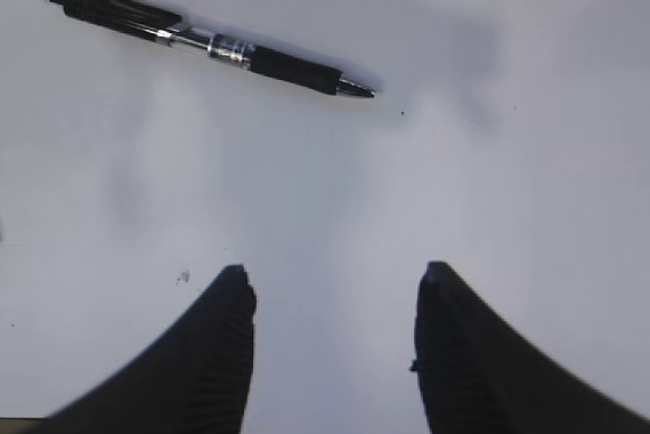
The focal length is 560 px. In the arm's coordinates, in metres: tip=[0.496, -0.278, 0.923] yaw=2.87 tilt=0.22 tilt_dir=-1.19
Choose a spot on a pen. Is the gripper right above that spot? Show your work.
Pen: pixel (91, 3)
Where the gripper would land: (365, 146)
Gap right in the image ~ -0.118 m
Gap up in the image ~ 0.061 m
Image right, in the arm's axes = (cos(yaw), sin(yaw)) = (cos(2.87), sin(2.87)) = (-0.963, 0.268)
Image up, in the arm's axes = (-sin(yaw), cos(yaw)) = (-0.268, -0.963)
Move = gap right * image right + gap up * image up = -0.118 * (-0.963, 0.268) + 0.061 * (-0.268, -0.963) = (0.097, -0.090) m
New position = tip + move = (0.496, -0.278) + (0.097, -0.090) = (0.593, -0.368) m
Distance to move = sqrt(0.097**2 + (-0.090)**2) = 0.132 m
Lined up (within 0.02 m)? 0.132 >= 0.02, so no
